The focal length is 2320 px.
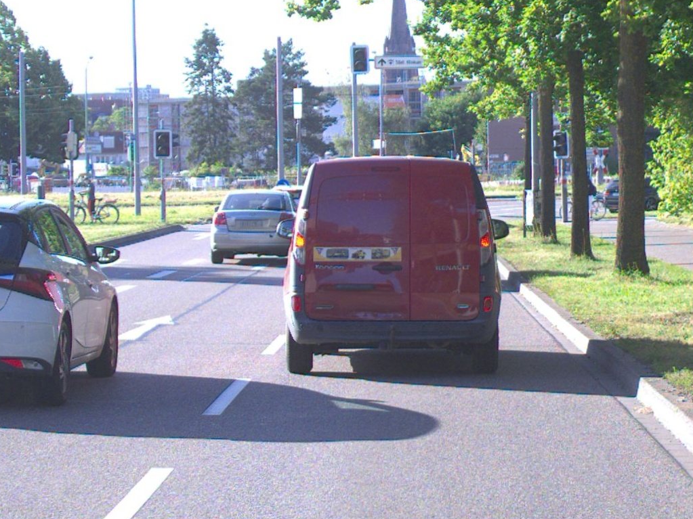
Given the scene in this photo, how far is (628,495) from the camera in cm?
1150

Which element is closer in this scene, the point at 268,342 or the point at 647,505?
the point at 647,505

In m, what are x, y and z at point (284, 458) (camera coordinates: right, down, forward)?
(-0.35, 1.11, 13.07)

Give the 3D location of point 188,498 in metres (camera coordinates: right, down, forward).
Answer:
(-0.77, 1.17, 11.46)

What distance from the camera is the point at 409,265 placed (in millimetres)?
18045

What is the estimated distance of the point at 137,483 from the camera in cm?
1199

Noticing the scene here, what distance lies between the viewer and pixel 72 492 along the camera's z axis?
38.2 feet

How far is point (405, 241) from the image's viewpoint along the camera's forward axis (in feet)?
59.2

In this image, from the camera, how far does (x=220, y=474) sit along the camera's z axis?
40.7ft

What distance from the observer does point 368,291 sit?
18040 millimetres

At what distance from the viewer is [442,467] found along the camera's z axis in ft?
41.4

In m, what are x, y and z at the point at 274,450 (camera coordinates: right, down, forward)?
(-0.42, 1.11, 13.55)

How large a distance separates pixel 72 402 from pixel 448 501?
494cm

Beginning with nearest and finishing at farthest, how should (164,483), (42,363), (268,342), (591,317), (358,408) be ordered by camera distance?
(164,483) → (42,363) → (358,408) → (268,342) → (591,317)

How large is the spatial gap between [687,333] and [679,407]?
6720mm

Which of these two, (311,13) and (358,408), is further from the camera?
(311,13)

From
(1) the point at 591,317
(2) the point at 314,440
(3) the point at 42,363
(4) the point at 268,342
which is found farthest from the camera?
(1) the point at 591,317

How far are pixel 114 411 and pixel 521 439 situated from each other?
321 cm

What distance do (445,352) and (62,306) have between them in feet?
14.8

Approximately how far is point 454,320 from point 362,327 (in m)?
0.73

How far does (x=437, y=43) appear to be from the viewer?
65728 millimetres

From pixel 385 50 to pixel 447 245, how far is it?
201 ft

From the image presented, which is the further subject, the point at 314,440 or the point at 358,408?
the point at 358,408
